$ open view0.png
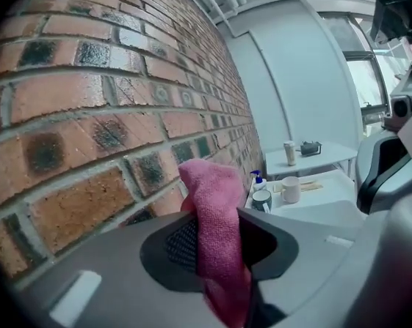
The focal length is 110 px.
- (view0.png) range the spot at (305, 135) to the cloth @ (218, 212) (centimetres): 147.6
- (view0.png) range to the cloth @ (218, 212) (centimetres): 7.8
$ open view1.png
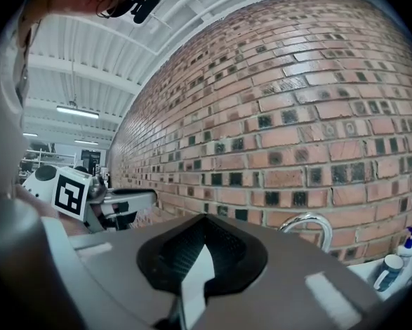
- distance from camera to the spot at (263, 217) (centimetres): 29.2
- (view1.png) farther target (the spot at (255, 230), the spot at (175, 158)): spot at (175, 158)
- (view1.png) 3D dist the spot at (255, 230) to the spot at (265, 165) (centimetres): 27.5
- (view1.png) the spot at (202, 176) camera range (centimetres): 45.1
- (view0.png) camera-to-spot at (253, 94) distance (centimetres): 108.8
